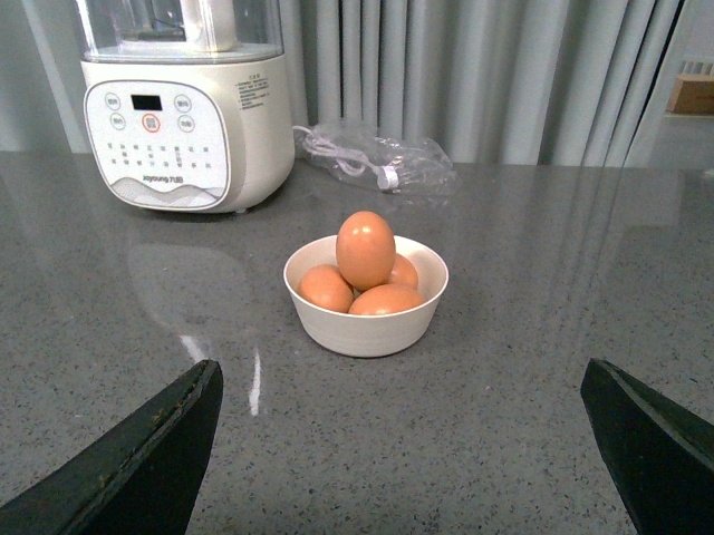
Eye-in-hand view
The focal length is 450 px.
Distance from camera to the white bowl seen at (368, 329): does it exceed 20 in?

no

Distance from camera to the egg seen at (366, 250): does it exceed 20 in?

no

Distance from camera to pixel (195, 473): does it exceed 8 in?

no

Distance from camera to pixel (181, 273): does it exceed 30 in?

no

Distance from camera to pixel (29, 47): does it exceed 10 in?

yes

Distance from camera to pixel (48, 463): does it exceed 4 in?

yes

